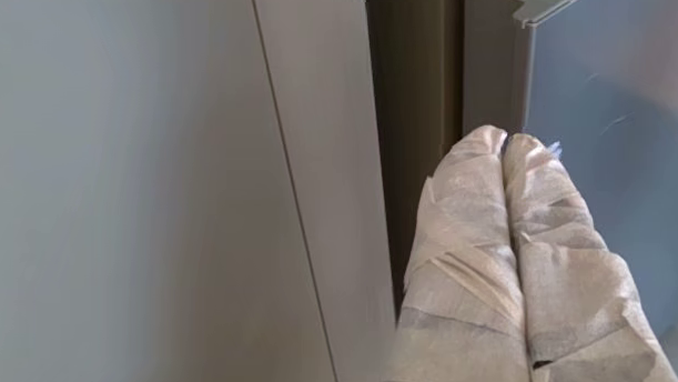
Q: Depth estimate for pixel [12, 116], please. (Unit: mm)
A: About 299 millimetres
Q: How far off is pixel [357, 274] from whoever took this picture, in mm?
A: About 524 millimetres
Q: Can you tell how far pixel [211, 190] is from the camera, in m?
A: About 0.388 metres
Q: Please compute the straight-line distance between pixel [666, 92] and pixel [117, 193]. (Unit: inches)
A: About 15.6 inches
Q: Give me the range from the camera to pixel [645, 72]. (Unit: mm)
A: About 481 millimetres
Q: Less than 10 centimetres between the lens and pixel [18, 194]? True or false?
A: False
